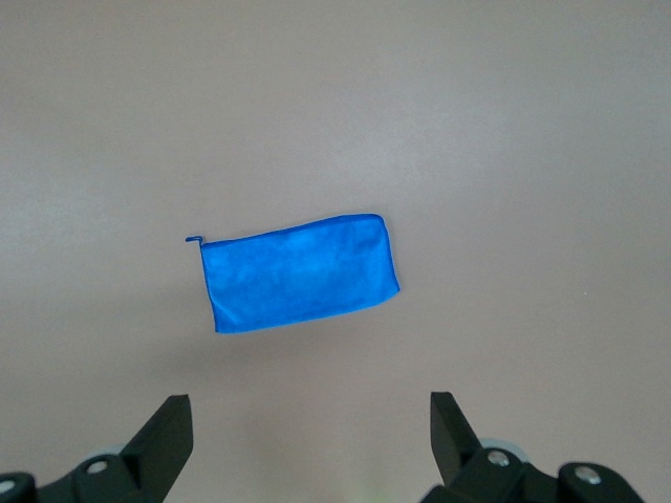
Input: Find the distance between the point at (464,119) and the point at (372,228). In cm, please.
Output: 21.3
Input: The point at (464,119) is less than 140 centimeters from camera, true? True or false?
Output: true
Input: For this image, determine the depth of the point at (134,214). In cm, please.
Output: 62.7
